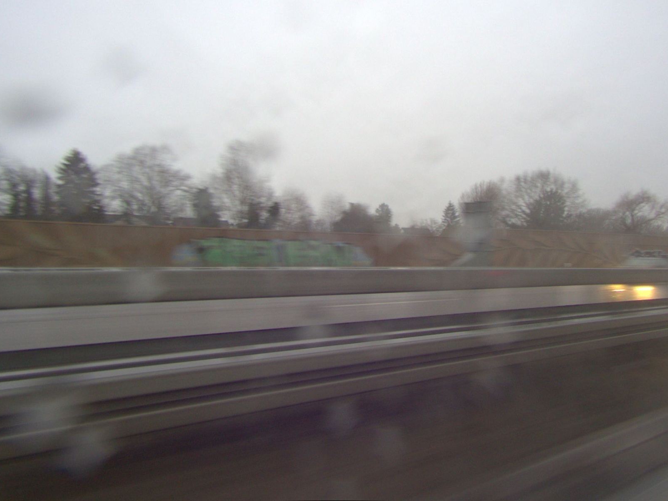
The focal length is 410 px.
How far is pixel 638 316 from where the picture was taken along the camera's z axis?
187 inches

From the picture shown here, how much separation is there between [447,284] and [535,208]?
68058 millimetres

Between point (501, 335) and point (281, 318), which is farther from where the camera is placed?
point (501, 335)

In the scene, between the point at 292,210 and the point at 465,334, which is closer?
the point at 465,334

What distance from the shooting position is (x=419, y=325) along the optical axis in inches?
159

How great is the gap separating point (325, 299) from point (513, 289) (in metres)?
2.07

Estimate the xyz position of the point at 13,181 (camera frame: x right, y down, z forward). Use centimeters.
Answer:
(-4647, -965, 6031)

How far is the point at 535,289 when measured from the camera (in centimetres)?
439

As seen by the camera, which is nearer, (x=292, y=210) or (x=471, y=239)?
(x=471, y=239)

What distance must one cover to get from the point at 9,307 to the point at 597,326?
16.3ft

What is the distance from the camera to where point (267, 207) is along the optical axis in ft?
194

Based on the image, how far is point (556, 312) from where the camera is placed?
16.7ft

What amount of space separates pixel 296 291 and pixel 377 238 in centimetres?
3110

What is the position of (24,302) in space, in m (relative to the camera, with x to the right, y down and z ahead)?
(-1.53, 0.25, 2.05)

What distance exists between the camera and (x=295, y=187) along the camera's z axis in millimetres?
65908

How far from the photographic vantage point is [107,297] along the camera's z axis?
2.25 metres

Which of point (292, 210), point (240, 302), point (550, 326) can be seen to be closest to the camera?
point (240, 302)

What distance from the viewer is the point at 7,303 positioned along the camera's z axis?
2012mm

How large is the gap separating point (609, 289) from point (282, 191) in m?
61.3

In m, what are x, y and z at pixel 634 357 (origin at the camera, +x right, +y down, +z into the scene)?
(4.30, 1.46, 5.81)

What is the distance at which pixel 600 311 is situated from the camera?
511 cm

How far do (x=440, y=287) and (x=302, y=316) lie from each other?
1.26 metres

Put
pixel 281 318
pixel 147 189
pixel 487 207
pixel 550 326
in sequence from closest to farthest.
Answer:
pixel 281 318 < pixel 550 326 < pixel 487 207 < pixel 147 189
